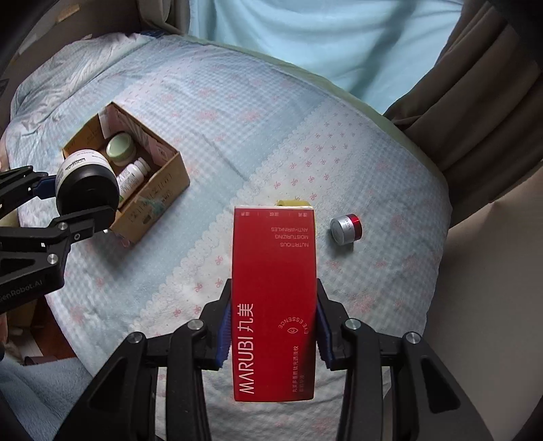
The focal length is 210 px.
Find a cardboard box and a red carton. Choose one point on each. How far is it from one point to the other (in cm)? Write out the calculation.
Cardboard box: at (146, 206), depth ~ 29.6 cm
Red carton: at (274, 264), depth ~ 9.2 cm
Difference in the image plane ~ 21.5 cm
Depth difference = 29.6 - 9.2 = 20.4 cm
Total distance = sqrt(difference in the image plane**2 + depth difference**2) = sqrt(21.5**2 + 20.4**2) = 29.6 cm
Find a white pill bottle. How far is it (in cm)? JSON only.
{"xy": [131, 178], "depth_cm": 32.8}
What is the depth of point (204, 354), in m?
0.063
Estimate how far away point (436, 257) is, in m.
0.417
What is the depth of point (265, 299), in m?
0.088
